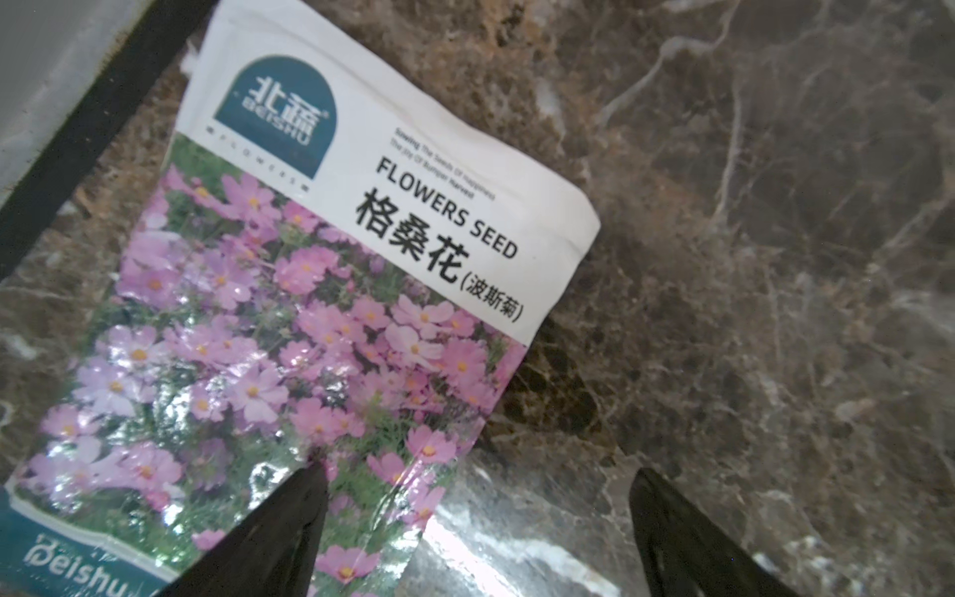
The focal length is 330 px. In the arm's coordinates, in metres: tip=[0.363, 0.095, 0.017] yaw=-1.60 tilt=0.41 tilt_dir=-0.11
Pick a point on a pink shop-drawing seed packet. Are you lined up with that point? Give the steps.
Pink shop-drawing seed packet: pixel (353, 255)
Going straight down, the gripper lands at: (472, 474)
Error right in the image ≈ -0.033 m
Error up in the image ≈ 0.061 m
Image right, in the arm's axes = (cos(yaw), sin(yaw)) = (cos(-1.60), sin(-1.60)) = (-0.029, -1.000)
Image up, in the arm's axes = (-sin(yaw), cos(yaw)) = (1.000, -0.029)
Move = error right · image right + error up · image up = -0.033 · (-0.029, -1.000) + 0.061 · (1.000, -0.029) = (0.062, 0.031) m
Goal = tip + move = (0.363, 0.095) + (0.062, 0.031) = (0.425, 0.126) m
Distance to move = √(0.062² + 0.031²) = 0.069 m
Lined up (within 0.02 m)? 0.069 ≥ 0.02, so no
